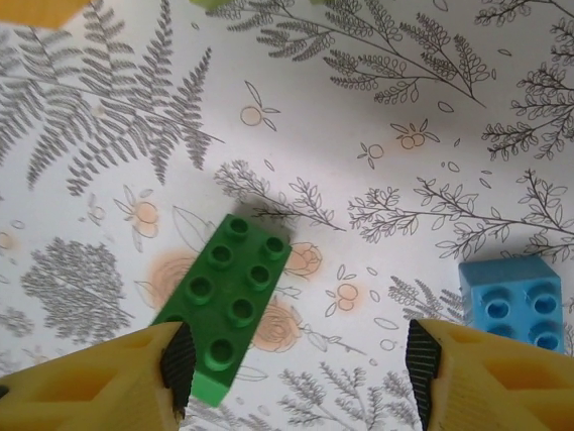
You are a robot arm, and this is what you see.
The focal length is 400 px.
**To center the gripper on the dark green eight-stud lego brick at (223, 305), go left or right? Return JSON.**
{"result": "left"}

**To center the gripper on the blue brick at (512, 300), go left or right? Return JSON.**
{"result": "right"}

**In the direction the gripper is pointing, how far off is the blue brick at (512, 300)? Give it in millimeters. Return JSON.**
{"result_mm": 44}

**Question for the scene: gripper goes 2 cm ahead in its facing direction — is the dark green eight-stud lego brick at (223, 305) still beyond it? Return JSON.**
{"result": true}

